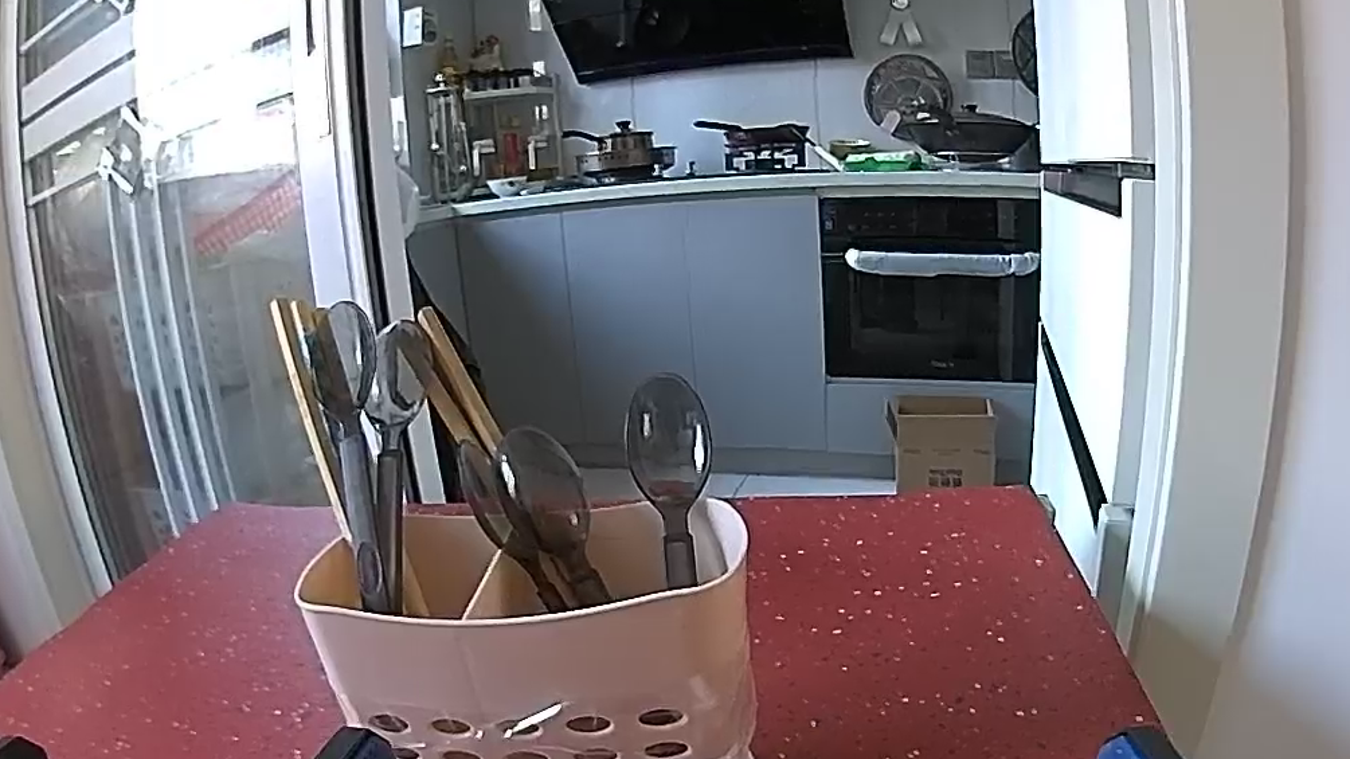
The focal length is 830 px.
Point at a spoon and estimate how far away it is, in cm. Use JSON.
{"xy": [537, 482], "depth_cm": 31.0}
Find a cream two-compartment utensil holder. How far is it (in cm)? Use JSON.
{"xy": [552, 743], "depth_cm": 26.8}
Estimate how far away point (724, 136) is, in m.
2.127
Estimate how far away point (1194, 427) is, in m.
0.453
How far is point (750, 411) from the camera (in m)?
2.149
